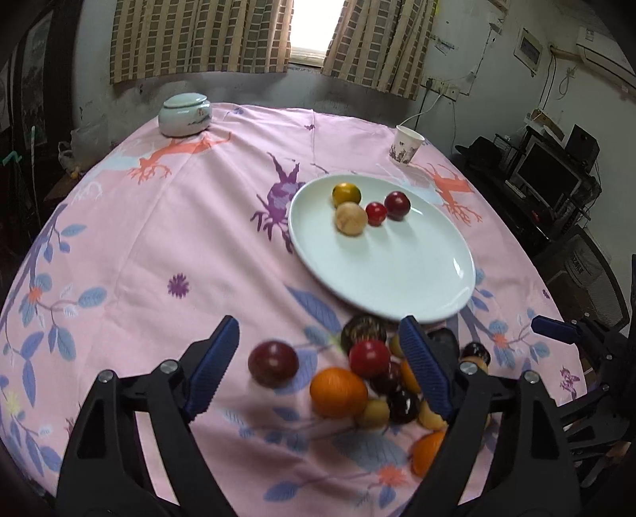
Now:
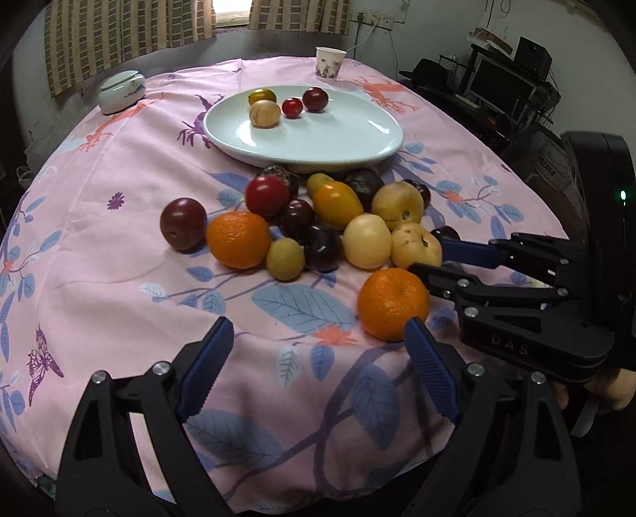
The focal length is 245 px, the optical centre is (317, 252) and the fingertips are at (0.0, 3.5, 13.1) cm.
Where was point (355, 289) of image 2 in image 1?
[414, 439]
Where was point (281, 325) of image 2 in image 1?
[354, 465]
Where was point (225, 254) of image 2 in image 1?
[321, 412]
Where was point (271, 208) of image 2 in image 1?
[372, 373]
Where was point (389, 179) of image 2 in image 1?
[456, 329]
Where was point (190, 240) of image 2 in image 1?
[282, 385]
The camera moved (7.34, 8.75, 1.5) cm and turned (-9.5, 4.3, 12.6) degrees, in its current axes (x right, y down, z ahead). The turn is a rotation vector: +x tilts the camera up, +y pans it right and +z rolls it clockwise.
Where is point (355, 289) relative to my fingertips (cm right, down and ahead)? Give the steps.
Match in image 1: (414, 439)
Lens distortion: too large to triangulate
Depth ~ 17.1 cm
Right of the camera = (x - centre x) * depth / focal length = (355 - 317) * 17.1 / 245 = 2.7 cm
Down from the camera = (y - centre y) * depth / focal length = (289 - 252) * 17.1 / 245 = 2.6 cm
From the fingertips = (right, down, depth) - fingertips = (2.7, 2.6, 17.1) - (0.0, 3.5, 13.1) = (2.7, -0.9, 4.0) cm
Between the fingers? no
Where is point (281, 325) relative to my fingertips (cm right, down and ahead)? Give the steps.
Match in image 1: (354, 465)
Lens distortion: too large to triangulate
Depth ~ 14.9 cm
Right of the camera ~ -2.3 cm
Down from the camera ~ 4.6 cm
From the fingertips = (right, down, depth) - fingertips = (-2.3, 4.6, 14.9) - (0.0, 3.5, 13.1) = (-2.3, 1.1, 1.8) cm
Between the fingers? maybe
